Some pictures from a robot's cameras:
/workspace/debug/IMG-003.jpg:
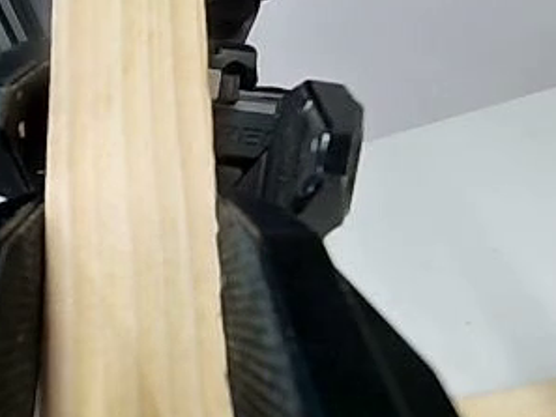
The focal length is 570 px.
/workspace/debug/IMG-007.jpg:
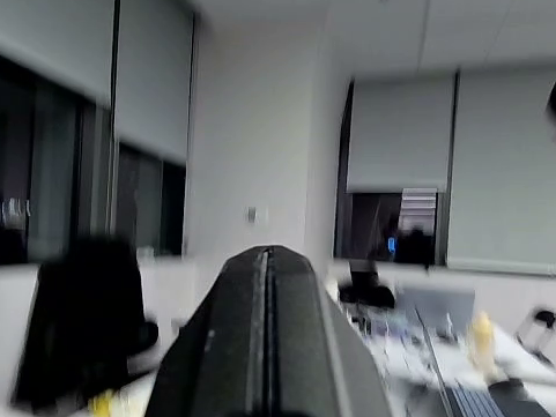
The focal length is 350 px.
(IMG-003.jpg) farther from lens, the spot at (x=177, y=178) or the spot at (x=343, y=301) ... the spot at (x=177, y=178)
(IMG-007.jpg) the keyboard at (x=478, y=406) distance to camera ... 82.0 cm
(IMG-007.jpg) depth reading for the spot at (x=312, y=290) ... 7.2 cm
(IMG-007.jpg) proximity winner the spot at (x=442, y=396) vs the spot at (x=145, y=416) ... the spot at (x=145, y=416)
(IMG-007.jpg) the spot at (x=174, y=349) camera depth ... 6.5 cm
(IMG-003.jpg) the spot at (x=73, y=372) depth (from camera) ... 8.2 cm
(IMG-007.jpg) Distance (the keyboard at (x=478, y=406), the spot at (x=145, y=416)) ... 102.3 cm
